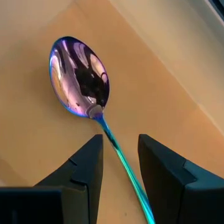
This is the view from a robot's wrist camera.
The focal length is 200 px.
[request] Where does the iridescent purple spoon at column 80, row 76 sit relative to the end effector, in its frame, along all three axes? Answer in centimeters. Reply in plain English.
[reply] 2.8 cm to the left, 2.9 cm up and 4.5 cm forward in the gripper frame.
